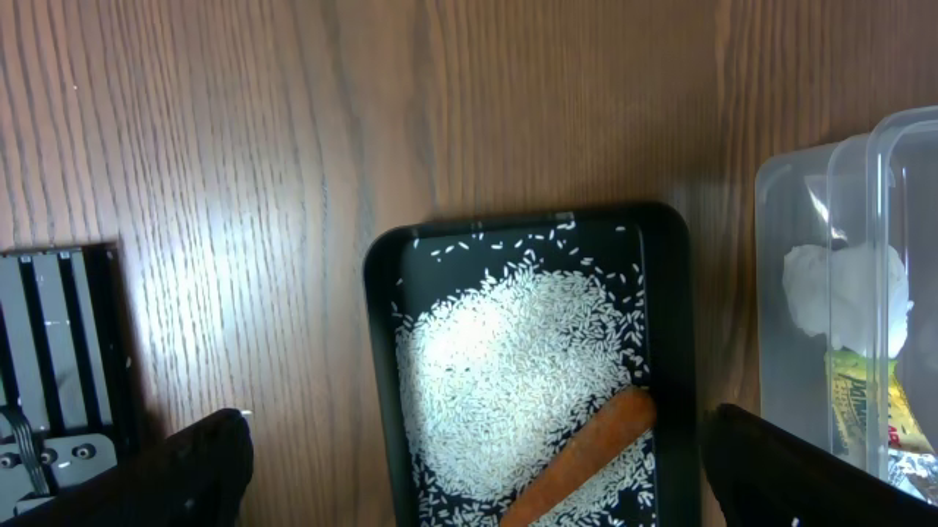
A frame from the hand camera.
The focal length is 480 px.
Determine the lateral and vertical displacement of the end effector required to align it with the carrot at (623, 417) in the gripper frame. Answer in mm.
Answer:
In the gripper's frame, pointing the fingers straight at the carrot at (623, 417) calls for a shift of 96 mm right and 147 mm down.
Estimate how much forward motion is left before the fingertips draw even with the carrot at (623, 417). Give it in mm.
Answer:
Close to 157 mm.
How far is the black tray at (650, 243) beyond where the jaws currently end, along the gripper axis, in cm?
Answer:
Around 21.2 cm to go.
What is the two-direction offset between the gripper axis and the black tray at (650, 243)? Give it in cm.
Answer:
It's 11.5 cm right and 5.1 cm down in the gripper's frame.
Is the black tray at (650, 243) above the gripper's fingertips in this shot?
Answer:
Yes.
